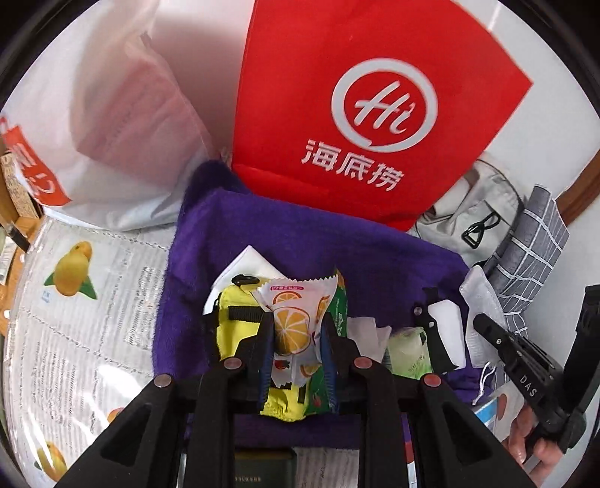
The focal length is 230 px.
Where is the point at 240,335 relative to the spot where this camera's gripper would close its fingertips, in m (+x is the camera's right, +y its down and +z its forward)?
(-0.041, 0.020, 0.030)

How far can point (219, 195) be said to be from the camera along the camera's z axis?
20.4 centimetres

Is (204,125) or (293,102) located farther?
(204,125)

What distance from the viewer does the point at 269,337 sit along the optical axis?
96mm

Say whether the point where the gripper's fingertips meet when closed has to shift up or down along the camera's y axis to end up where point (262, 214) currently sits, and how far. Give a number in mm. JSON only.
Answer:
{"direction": "up", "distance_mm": 79}

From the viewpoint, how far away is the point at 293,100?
5.67 inches

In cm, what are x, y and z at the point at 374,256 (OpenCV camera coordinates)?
(9.1, -0.5, 25.8)

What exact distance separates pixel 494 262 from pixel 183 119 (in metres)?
0.399

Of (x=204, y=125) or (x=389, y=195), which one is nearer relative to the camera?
(x=204, y=125)

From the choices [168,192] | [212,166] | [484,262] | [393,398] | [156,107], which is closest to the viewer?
[393,398]

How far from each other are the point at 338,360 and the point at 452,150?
202mm

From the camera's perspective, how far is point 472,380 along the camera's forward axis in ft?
0.622

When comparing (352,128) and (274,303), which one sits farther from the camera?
(352,128)

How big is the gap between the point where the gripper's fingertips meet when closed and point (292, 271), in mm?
97

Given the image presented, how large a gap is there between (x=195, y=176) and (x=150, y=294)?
11.9 centimetres

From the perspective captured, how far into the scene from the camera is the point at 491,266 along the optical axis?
0.783ft

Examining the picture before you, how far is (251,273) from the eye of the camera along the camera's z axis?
177mm

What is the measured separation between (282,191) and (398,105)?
0.466ft

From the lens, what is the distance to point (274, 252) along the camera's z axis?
221 mm

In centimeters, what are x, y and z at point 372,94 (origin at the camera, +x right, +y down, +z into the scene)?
(5.6, -12.1, 13.0)

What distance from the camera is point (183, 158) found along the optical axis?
0.172m

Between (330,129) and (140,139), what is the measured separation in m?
0.146

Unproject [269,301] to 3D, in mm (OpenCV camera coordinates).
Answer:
(-15, 22, 127)

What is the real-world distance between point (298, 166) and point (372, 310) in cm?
16.4

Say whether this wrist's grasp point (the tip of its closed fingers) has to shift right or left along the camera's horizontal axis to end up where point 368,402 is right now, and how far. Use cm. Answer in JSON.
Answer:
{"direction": "right", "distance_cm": 2.1}

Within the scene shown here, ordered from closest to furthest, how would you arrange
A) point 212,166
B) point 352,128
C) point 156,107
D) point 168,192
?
1. point 156,107
2. point 352,128
3. point 168,192
4. point 212,166

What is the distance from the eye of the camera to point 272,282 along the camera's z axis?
13.4 centimetres
